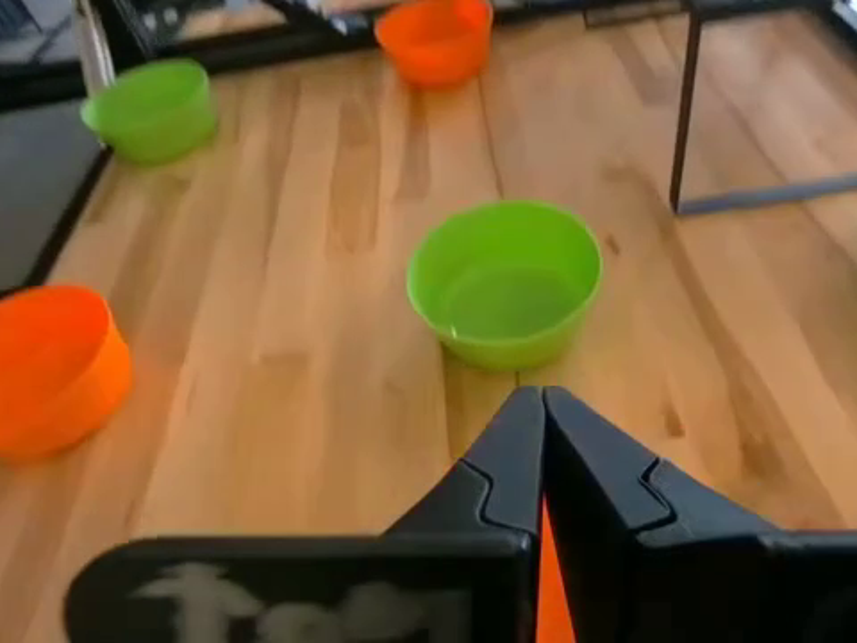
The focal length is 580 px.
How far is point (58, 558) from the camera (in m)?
0.316
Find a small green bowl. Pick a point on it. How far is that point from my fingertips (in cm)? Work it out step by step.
Where the fingertips would meet: at (554, 416), depth ≈ 10.9 cm
Small green bowl: at (152, 116), depth ≈ 58.4 cm
Forward = object depth - fingertip depth = 58.4 - 10.9 = 47.5 cm
Right of the fingertips ≈ -36.1 cm
Down from the fingertips ≈ -22.2 cm
Straight-line distance = √(forward² + right² + down²) = √(47.5² + (-36.1)² + (-22.2)²) = 63.7 cm
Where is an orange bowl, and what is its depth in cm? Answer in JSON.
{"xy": [29, 368], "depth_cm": 38.9}
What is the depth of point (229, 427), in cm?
35.7
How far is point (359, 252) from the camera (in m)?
0.443
